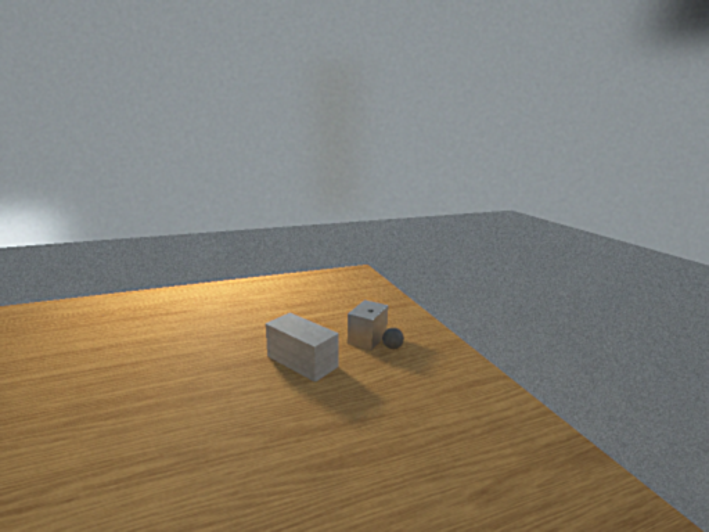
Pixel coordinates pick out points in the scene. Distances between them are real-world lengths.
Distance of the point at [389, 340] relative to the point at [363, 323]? 55 millimetres.
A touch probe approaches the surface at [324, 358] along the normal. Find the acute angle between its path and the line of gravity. 90°.
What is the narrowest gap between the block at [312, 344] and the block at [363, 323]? 68 millimetres.
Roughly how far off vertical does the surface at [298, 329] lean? 89°.
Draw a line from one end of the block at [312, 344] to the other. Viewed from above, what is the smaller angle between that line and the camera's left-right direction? 39°.
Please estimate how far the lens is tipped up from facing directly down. 71°.
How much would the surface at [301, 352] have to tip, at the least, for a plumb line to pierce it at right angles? 90°.
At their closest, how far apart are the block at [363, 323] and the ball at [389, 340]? 10 millimetres.
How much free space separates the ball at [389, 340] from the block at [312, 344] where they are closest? 98 millimetres.
